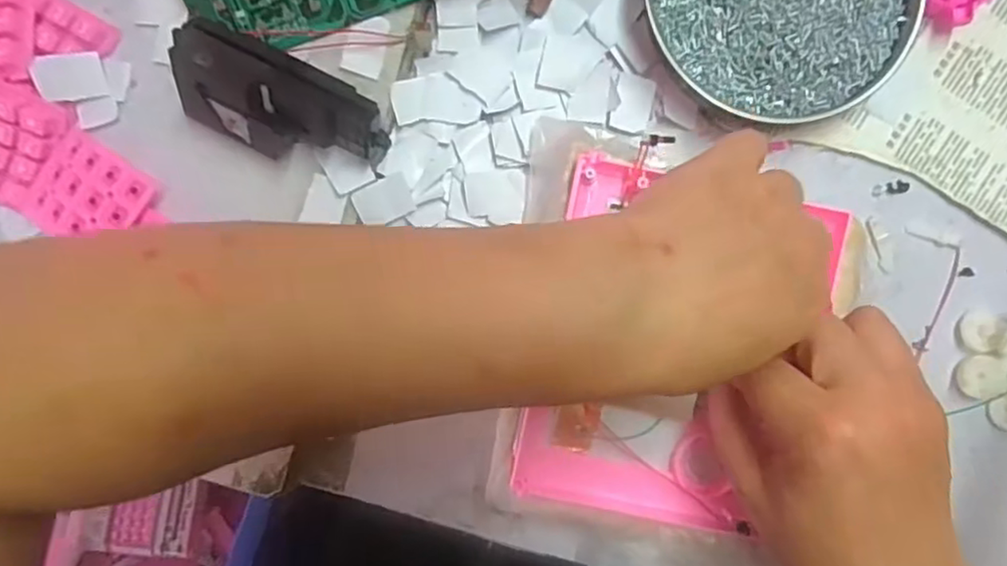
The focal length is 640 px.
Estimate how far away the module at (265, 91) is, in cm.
30.5
